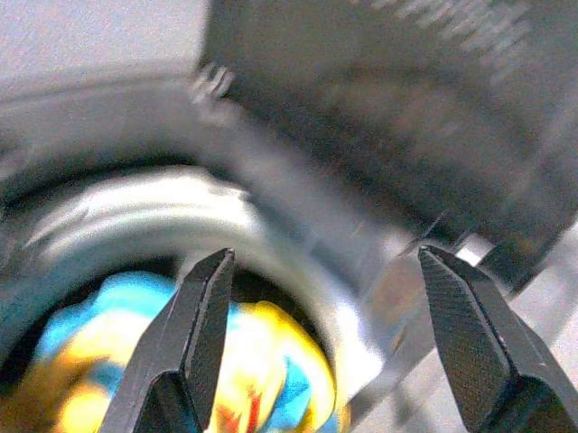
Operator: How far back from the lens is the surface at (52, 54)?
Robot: Estimated at 14.1 inches.
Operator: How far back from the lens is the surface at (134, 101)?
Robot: Estimated at 15.7 inches.
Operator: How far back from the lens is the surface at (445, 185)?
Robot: Estimated at 10.3 inches.
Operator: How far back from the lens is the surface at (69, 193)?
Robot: Estimated at 15.2 inches.
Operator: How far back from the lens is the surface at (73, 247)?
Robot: Estimated at 15.4 inches.
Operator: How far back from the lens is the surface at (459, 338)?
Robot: Estimated at 3.4 inches.
